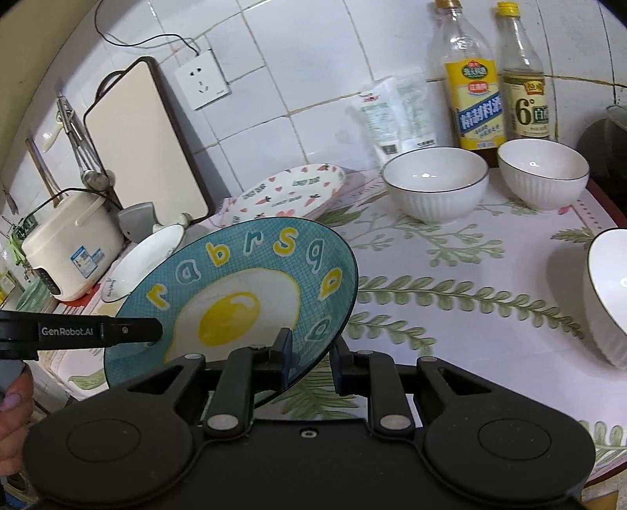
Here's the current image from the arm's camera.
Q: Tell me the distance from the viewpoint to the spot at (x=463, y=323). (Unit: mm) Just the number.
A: 202
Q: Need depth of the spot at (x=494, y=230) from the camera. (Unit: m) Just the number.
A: 0.261
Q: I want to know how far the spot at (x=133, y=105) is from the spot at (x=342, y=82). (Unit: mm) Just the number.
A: 407
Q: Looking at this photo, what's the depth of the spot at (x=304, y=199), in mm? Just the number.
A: 443
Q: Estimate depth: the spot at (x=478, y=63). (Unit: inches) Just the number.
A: 10.0
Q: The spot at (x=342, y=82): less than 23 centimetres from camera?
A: No.
